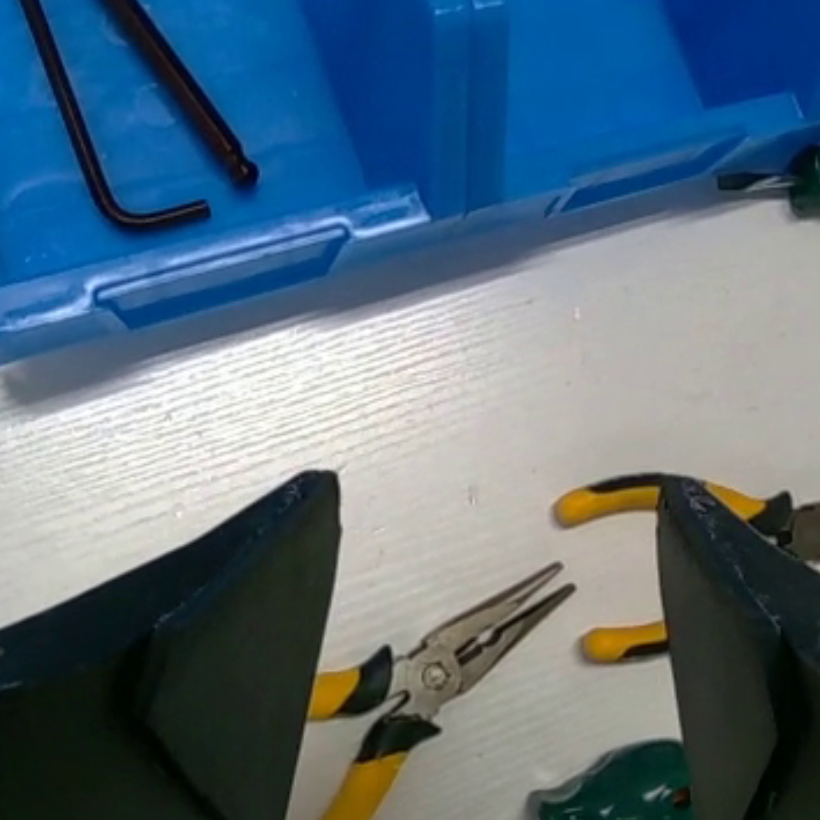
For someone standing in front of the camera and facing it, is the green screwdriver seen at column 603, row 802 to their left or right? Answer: Left.
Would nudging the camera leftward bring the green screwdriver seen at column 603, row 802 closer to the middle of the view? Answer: No.
